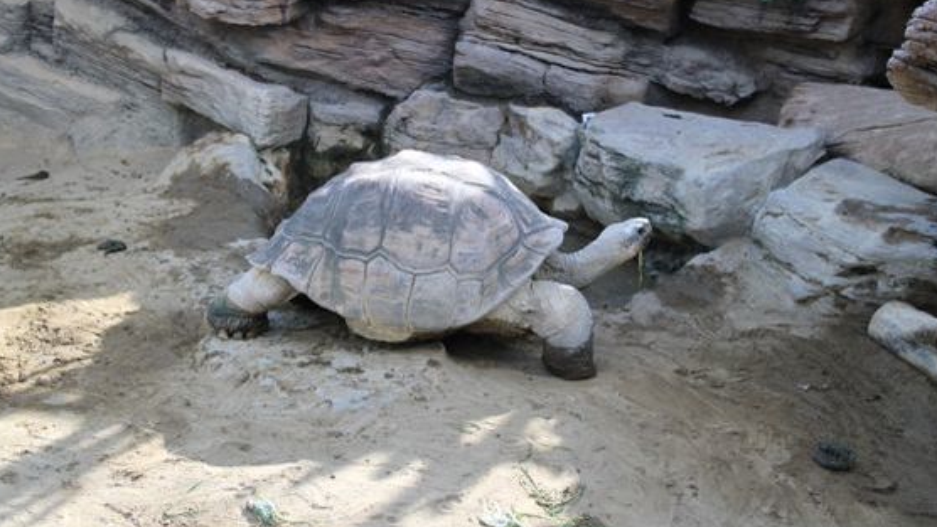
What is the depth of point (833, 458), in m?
4.215
